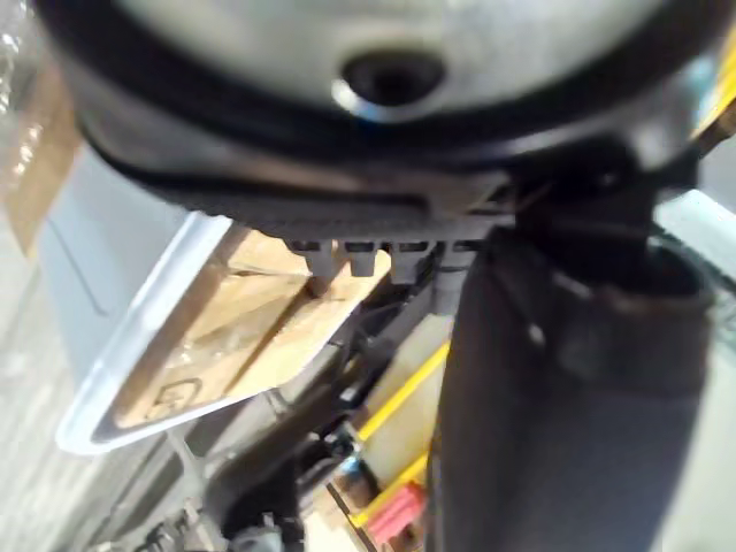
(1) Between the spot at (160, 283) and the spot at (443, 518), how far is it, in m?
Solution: 0.349 m
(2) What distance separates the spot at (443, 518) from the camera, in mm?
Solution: 67 mm
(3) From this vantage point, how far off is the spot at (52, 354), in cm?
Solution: 105.2 cm
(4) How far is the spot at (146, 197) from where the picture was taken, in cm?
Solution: 33.2 cm
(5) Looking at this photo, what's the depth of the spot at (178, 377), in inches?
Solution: 17.7 in
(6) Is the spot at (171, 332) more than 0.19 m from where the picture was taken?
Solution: yes
